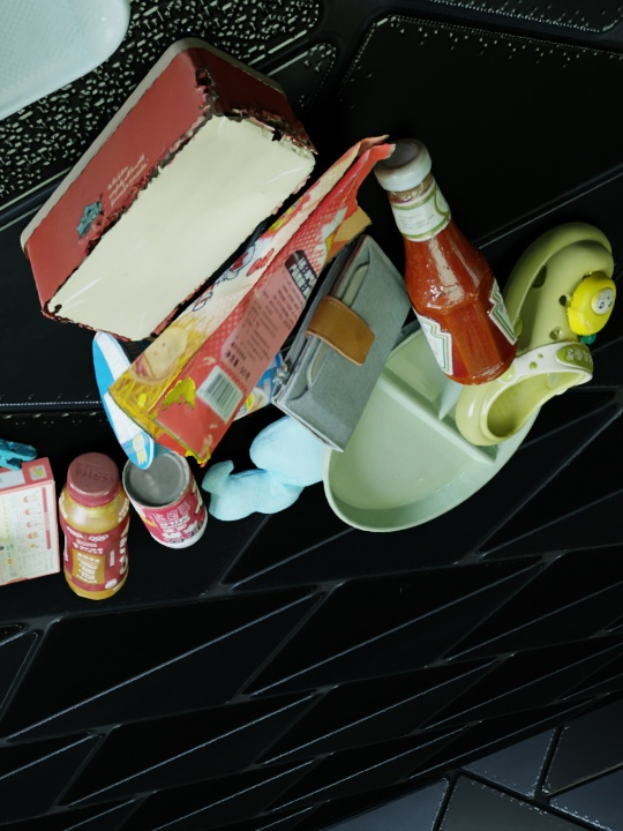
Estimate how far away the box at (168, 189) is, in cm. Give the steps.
Opposite edges: (265, 76), (68, 322)
True size ≈ 17.7 cm
Size in the image = sqrt((265 - 68)^2 + (322 - 76)^2) = 315 px
Focal length ≈ 1060 px
Distance from the camera = focal length * true size / size in the image = 1060 * 17.7 / 315 = 59.6 cm
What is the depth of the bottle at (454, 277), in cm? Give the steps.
Opposite edges: (395, 141), (496, 378)
True size ≈ 17.5 cm
Size in the image = sqrt((496 - 395)^2 + (378 - 141)^2) = 258 px
Distance from the camera = focal length * true size / size in the image = 1060 * 17.5 / 258 = 71.9 cm
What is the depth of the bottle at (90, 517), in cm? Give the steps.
Opposite edges: (93, 452), (93, 599)
True size ≈ 12.3 cm
Size in the image = 599 - 452 = 147 px
Distance from the camera = focal length * true size / size in the image = 1060 * 12.3 / 147 = 88.7 cm
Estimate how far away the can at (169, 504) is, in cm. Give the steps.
Opposite edges: (154, 457), (192, 545)
True size ≈ 7.9 cm
Size in the image = sqrt((192 - 154)^2 + (545 - 457)^2) = 96 px
Distance from the camera = focal length * true size / size in the image = 1060 * 7.9 / 96 = 87.2 cm
